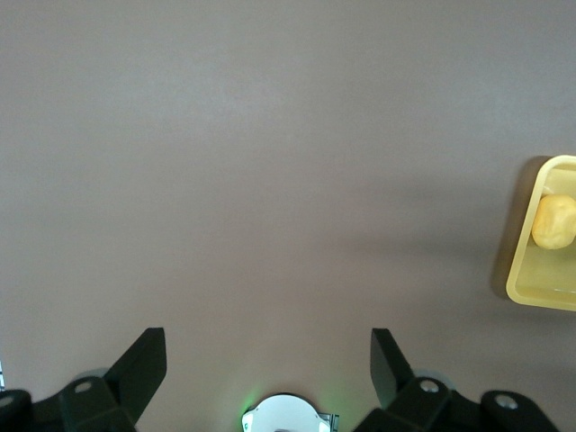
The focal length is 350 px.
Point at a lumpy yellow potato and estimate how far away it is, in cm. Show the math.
Pixel: (554, 220)
Edge pixels: (553, 194), (553, 248)
Span in pixels = 248 - 194 = 54 px
Physical span ≈ 8.9 cm
Depth = focal length * physical span / span in pixels = 350 * 8.9 / 54 = 57.7 cm
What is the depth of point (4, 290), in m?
0.737
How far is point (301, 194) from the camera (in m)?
0.626
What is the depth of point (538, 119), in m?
0.559
